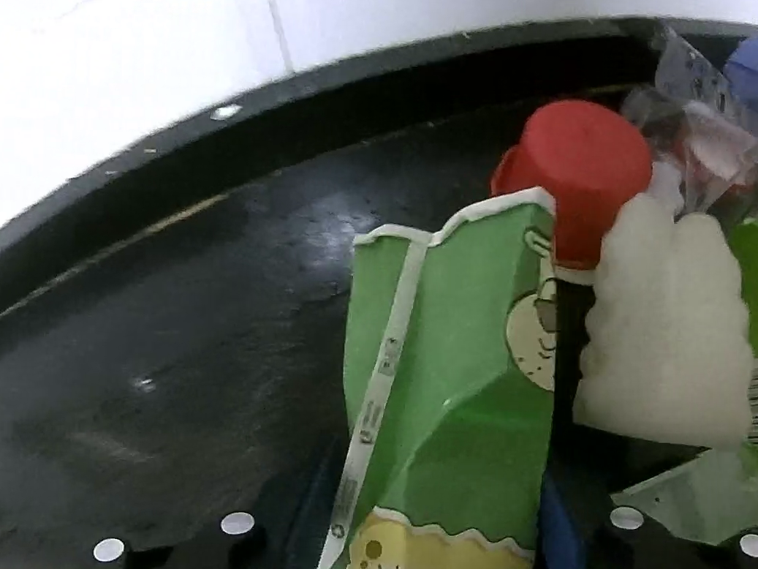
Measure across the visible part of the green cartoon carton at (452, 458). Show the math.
Real size ≈ 4.3 cm
Opposite edges: (349, 444), (544, 471)
Size in the image = √((544 - 349)² + (471 - 444)²) = 197 px
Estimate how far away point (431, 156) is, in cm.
19.9
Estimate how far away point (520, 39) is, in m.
0.18
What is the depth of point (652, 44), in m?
0.20
